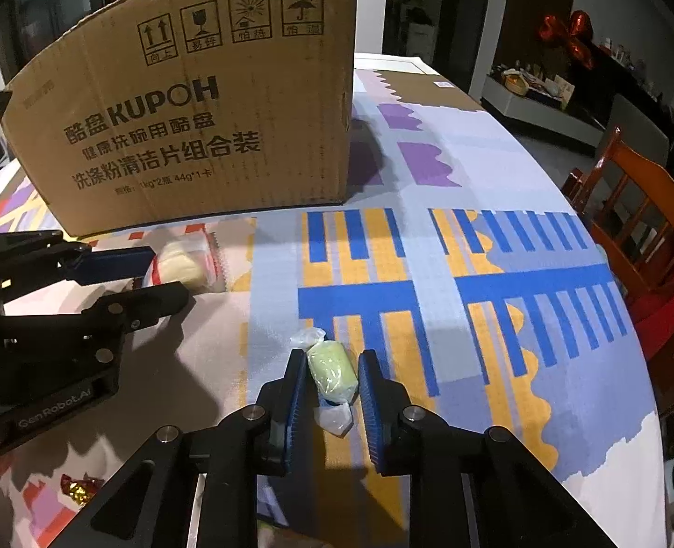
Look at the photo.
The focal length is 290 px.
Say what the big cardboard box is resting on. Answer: The cardboard box is resting on a table covered with a colorful patterned cloth.
Between the point at [355, 57] and the small green candy at [332, 373], which is nearer the lens? Answer: small green candy at [332, 373]
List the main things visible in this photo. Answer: Cardboard box, wrapped candies, black grippers, patterned tablecloth, wooden chair, red balloon-like decoration
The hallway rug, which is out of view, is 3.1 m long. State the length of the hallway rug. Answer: The hallway rug is 3.1 m long.
I'm wondering how far the point at [152, 345] is from the small green candy at [332, 373]. (in cm) Answer: 9.7
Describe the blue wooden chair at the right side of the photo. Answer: The wooden chair at the right is reddish-brown, not blue, and has a slatted back.
